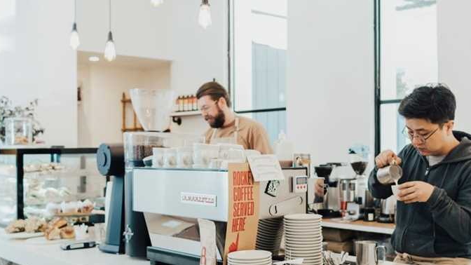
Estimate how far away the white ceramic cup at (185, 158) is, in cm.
225.2
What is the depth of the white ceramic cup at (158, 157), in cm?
238.9
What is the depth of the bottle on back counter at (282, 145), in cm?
406.6
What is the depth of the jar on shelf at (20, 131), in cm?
417.2
